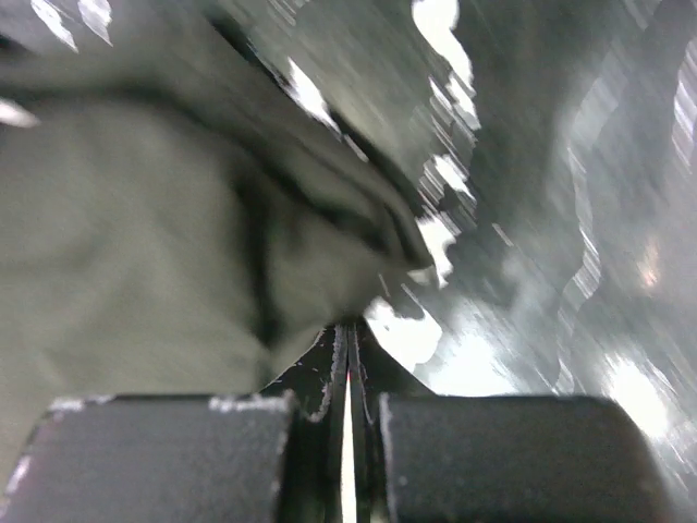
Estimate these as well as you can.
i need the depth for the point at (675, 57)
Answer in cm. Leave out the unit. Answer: 9.7
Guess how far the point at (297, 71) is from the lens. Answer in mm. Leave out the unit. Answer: 117
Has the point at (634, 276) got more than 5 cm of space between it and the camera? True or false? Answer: True.
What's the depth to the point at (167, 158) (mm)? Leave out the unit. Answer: 130
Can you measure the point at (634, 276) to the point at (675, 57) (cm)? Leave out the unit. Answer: 5.7
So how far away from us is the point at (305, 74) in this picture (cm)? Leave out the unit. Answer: 11.7
